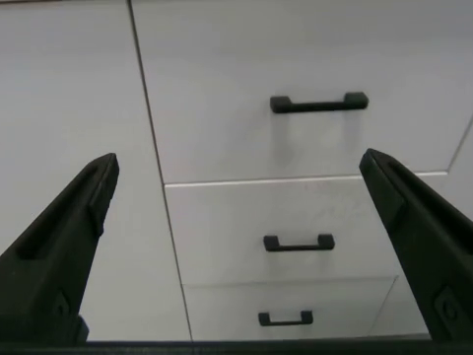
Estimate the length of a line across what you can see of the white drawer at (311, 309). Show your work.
True size ≈ 35.2 cm
Edge pixels: (189, 315), (379, 307)
Size in the image = √((379 - 189)² + (315 - 307)²) = 190 px
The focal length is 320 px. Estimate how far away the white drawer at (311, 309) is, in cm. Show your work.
Depth = focal length · true size / size in the image = 320 · 35.2 / 190 = 59.3 cm
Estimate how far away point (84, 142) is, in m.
0.360
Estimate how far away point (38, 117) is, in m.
0.340
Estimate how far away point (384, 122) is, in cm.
35.6
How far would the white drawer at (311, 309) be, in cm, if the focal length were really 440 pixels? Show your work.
Depth = focal length · true size / size in the image = 440 · 35.2 / 190 = 81.5 cm
